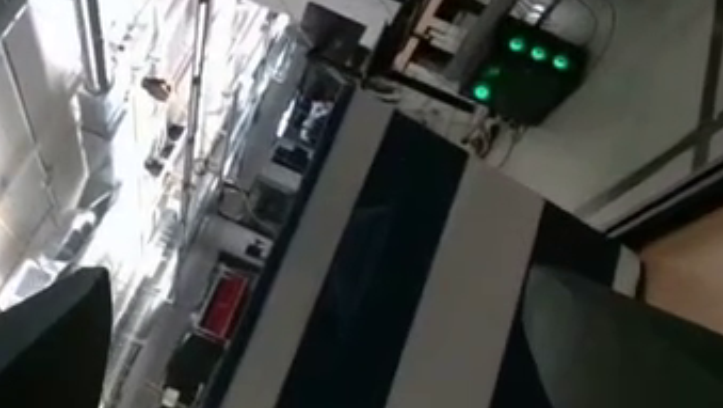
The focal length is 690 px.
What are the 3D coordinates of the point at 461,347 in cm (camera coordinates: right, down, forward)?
(6.3, 9.3, 47.0)

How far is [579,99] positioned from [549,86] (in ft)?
0.589

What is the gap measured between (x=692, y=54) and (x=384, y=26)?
186.6 centimetres

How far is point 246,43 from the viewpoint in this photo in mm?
5383

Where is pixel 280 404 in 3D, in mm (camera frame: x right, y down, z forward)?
(-50, 121, 418)

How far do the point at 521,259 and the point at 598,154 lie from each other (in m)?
2.618

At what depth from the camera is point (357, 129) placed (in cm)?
49.5

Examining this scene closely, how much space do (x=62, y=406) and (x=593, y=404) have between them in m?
0.067

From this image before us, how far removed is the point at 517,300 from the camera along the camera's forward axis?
0.496 metres

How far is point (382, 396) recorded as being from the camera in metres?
0.441

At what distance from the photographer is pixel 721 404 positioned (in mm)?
74

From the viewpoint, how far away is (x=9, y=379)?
0.225 feet

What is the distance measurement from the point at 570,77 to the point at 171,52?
3.178m

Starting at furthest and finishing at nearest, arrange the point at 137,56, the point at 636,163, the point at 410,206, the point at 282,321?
the point at 137,56 > the point at 636,163 > the point at 410,206 > the point at 282,321

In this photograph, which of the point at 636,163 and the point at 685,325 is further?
the point at 636,163

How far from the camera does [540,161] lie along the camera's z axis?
3.546m

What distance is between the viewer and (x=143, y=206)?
5.347 metres

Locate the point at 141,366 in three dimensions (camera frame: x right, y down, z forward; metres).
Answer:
(-1.653, 1.219, 5.066)

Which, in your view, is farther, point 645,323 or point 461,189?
point 461,189

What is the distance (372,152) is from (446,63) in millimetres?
3483

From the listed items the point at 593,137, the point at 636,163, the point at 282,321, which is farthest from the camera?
the point at 593,137

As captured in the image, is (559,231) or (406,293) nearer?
(406,293)

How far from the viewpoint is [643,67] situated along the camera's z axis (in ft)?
9.566
